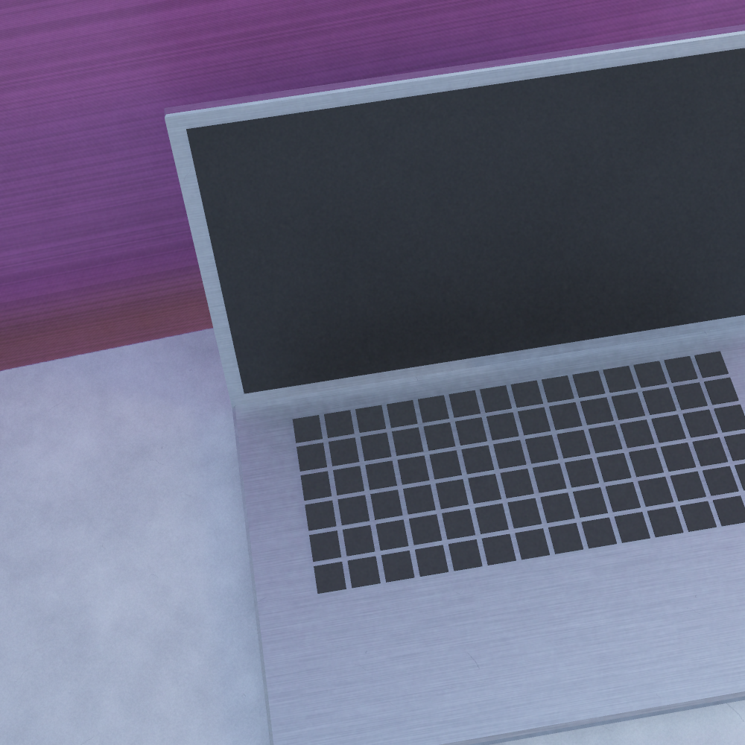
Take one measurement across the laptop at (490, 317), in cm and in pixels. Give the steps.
Real size ≈ 33.9 cm
Edge pixels: (454, 66), (550, 733)
Apparent size = √((550 − 454)² + (733 − 66)²) = 674 px
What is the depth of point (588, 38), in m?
0.657
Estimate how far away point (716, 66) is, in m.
0.586
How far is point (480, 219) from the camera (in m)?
0.631
